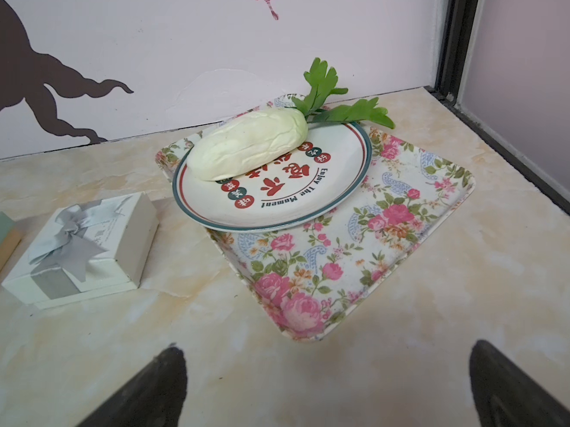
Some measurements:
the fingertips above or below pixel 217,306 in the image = below
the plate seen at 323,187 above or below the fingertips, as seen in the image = above
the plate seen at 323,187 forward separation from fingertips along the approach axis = 20 centimeters
